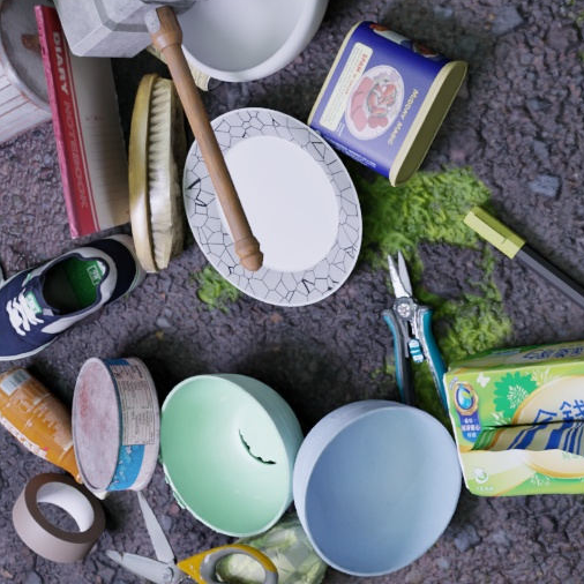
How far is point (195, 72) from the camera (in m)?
0.983
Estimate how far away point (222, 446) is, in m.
0.949
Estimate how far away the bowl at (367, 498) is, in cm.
91.5
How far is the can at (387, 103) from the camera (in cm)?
89.9
